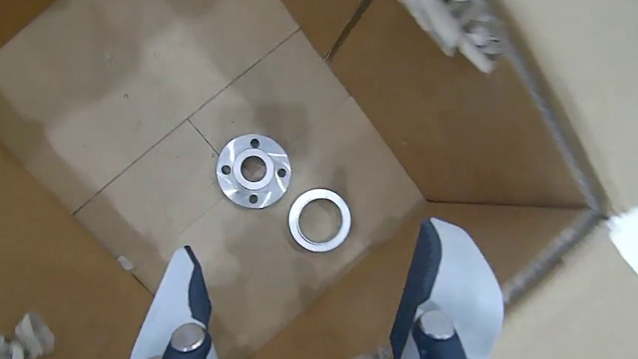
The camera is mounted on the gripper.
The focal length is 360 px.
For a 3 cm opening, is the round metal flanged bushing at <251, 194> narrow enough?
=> No.
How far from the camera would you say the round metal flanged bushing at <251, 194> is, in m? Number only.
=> 0.280
